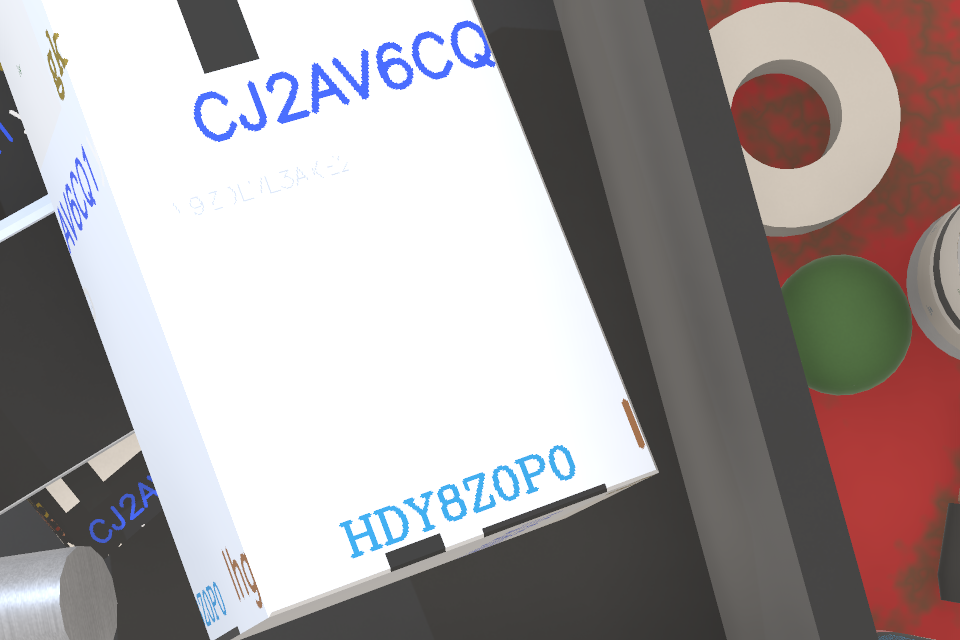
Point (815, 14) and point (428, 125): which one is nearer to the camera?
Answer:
point (428, 125)
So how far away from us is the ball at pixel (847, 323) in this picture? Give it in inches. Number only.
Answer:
23.8
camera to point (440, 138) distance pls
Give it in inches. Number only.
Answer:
19.8
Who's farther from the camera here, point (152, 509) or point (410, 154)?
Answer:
point (152, 509)
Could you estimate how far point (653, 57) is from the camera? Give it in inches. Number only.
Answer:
19.1
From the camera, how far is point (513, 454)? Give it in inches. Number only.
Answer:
19.2
